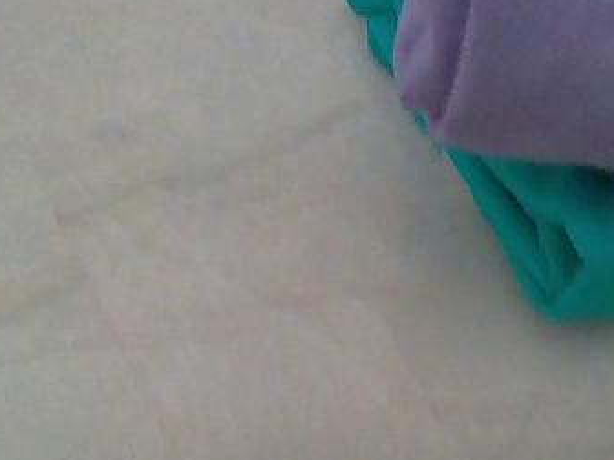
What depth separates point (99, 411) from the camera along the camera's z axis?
16.2 cm

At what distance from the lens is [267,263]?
186mm

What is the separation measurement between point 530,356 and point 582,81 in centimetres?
6.5

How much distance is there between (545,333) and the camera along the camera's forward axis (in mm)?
167

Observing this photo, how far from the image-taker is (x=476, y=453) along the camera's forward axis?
14.9 cm

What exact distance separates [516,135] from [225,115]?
0.351 feet

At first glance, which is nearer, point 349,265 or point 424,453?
point 424,453

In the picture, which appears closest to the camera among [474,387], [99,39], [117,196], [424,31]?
[424,31]

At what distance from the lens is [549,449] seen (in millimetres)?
149

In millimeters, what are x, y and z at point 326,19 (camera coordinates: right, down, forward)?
(7, -70, 250)

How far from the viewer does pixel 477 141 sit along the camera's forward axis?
14.1 centimetres

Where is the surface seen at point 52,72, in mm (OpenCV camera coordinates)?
(-81, -50, 242)

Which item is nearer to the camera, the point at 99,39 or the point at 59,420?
the point at 59,420

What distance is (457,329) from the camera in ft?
0.56

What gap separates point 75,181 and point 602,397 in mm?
151

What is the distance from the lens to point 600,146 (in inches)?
5.49

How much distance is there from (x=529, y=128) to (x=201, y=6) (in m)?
0.16
